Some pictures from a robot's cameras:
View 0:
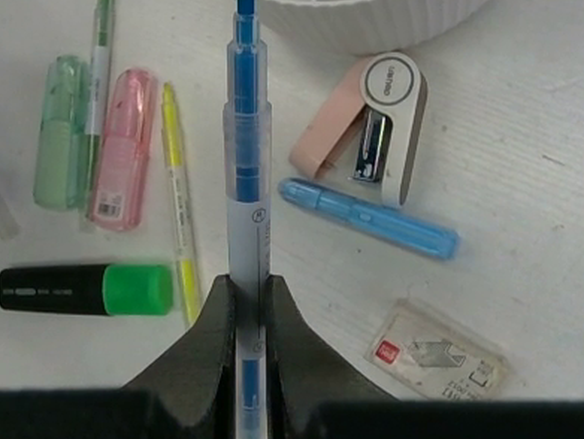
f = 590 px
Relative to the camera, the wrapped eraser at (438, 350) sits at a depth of 10 inches.
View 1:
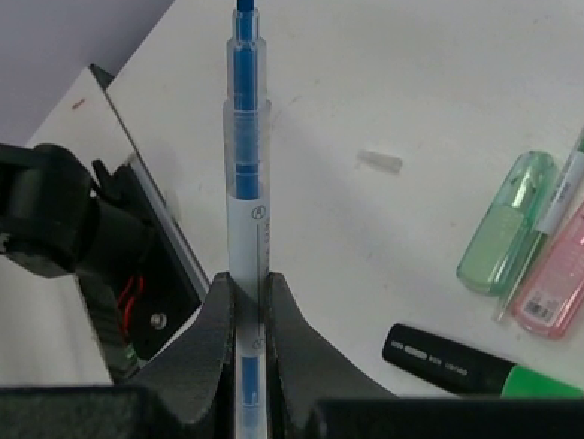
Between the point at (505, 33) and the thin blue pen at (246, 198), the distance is 12 inches.
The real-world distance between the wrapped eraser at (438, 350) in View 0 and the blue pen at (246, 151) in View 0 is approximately 7 inches.
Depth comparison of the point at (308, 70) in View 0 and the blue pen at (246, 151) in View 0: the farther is the point at (308, 70) in View 0.
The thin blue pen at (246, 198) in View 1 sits 5 inches from the camera.
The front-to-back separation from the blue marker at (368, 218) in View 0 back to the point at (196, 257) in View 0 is 2 inches.
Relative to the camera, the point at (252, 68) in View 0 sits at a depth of 5 inches.
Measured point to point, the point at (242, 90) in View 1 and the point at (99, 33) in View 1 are 25 inches apart.
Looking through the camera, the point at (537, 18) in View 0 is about 10 inches away.
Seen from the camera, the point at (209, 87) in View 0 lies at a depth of 12 inches.
